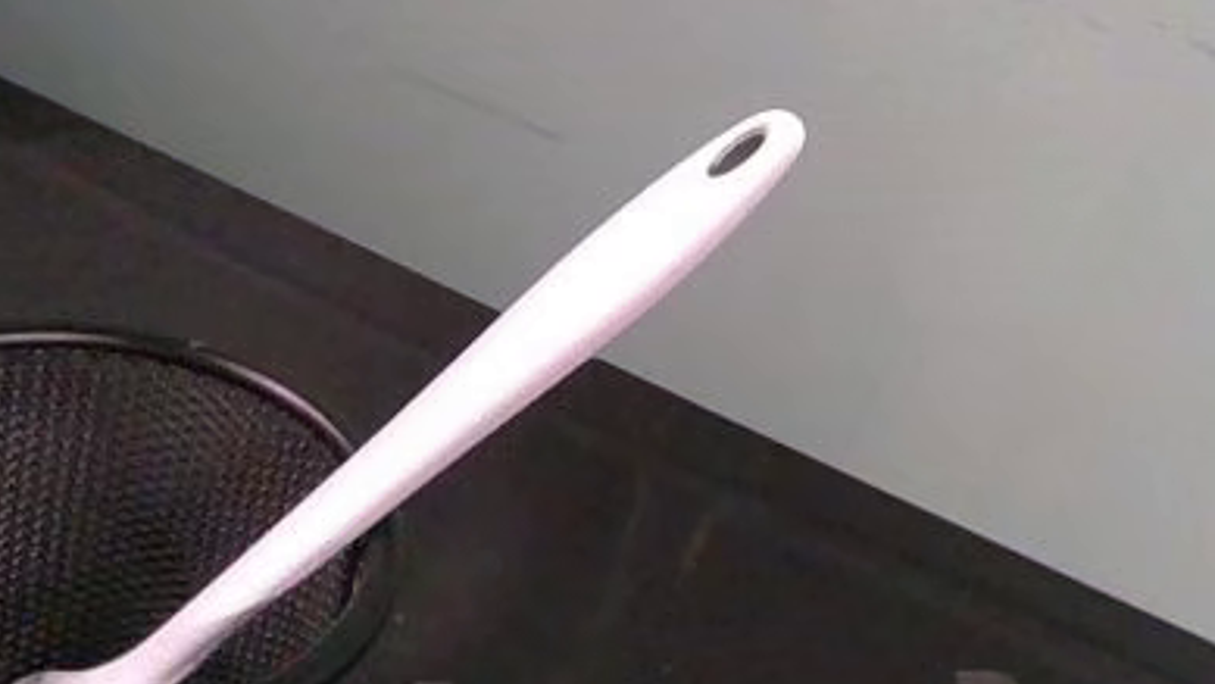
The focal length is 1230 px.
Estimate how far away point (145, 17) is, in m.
0.819
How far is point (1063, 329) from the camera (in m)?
0.701
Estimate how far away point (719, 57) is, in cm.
70.7
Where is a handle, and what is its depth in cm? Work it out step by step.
Pixel: (604, 285)
Endpoints: (141, 681), (796, 120)
Span in pixels = sqrt((796 - 141)^2 + (681 - 120)^2) = 862 px
Physical span: about 13.2 cm
Depth = focal length * physical span / span in pixels = 1230 * 13.2 / 862 = 18.8 cm
